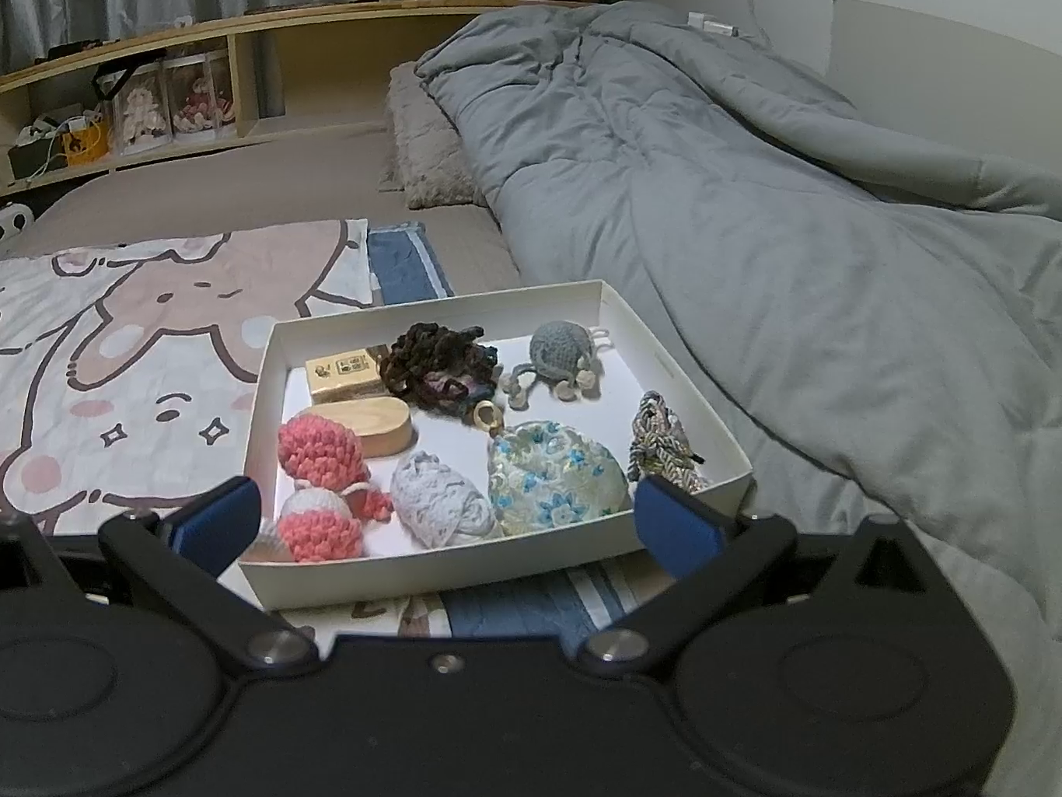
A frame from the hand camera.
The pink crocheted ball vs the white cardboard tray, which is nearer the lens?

the pink crocheted ball

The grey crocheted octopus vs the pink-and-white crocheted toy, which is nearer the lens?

the pink-and-white crocheted toy

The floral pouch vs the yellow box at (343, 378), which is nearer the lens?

the floral pouch

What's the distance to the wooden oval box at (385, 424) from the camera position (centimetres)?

42.3 cm

